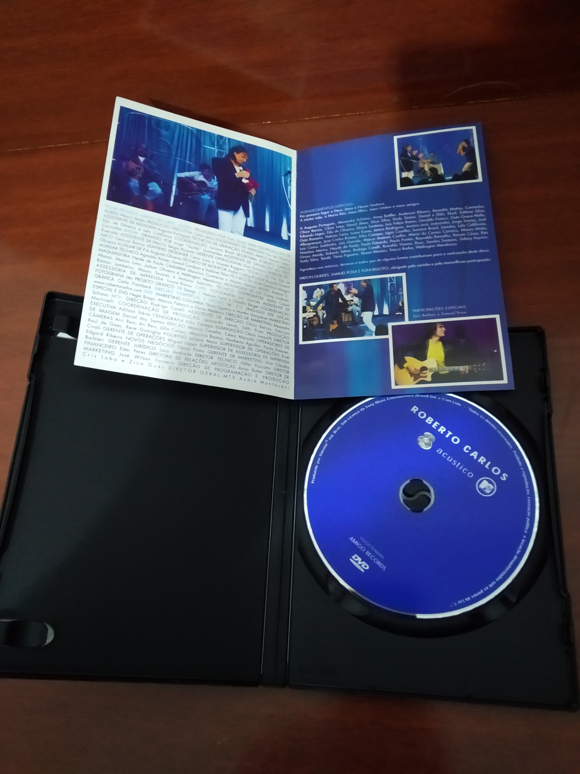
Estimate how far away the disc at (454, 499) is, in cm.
30.5
